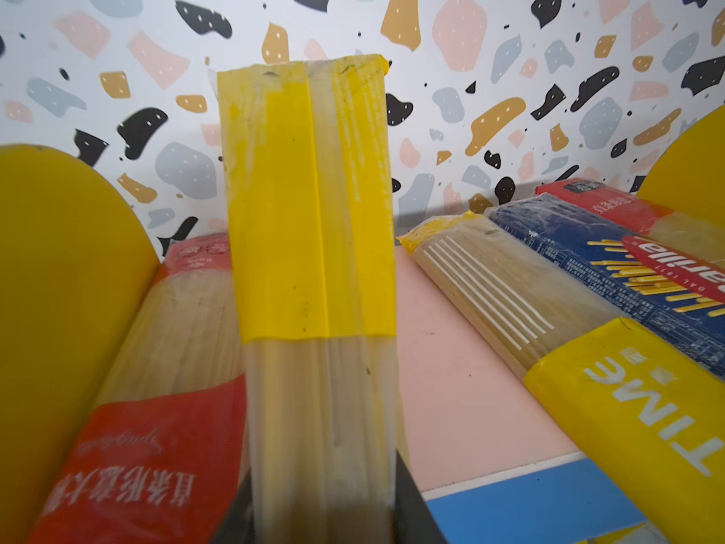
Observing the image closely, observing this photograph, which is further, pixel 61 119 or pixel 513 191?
pixel 513 191

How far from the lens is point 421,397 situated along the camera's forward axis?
0.185m

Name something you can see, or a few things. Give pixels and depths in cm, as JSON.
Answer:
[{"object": "red packet", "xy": [168, 376], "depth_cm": 14.7}]

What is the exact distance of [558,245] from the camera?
9.96 inches

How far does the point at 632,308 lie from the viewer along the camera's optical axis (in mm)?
213

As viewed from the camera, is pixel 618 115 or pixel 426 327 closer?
pixel 426 327

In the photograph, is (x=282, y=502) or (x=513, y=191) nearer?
(x=282, y=502)

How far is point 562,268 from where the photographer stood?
248 millimetres

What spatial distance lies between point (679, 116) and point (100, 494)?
667 millimetres

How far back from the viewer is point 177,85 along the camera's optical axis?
27.2 centimetres

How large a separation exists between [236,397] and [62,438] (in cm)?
7.6

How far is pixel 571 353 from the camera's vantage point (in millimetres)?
179

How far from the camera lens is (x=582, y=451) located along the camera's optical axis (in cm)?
16.6

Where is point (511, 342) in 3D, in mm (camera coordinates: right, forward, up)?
(91, 198, -42)

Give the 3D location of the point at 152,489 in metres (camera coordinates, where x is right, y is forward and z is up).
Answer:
(-0.081, 0.107, -0.079)

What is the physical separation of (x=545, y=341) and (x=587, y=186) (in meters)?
0.229

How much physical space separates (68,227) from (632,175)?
643mm

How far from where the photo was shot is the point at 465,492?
5.95 inches
